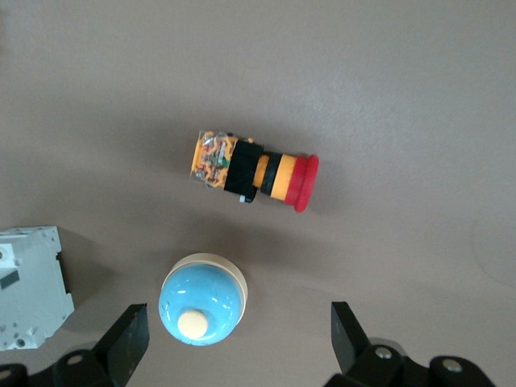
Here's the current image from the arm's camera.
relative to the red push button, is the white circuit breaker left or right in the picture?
Left.
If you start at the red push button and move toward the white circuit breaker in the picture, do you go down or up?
Down.
